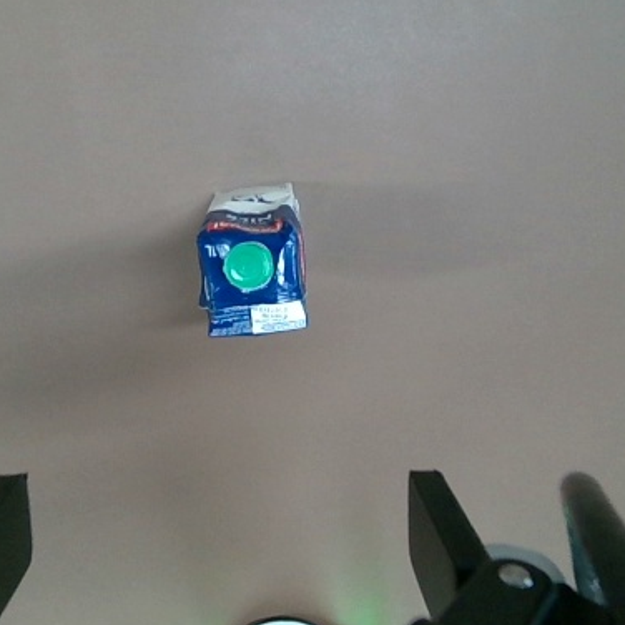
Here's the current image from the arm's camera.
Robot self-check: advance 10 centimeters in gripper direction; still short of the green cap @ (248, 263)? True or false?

true

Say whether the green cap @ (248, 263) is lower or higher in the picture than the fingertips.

higher

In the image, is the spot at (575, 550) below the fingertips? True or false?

true

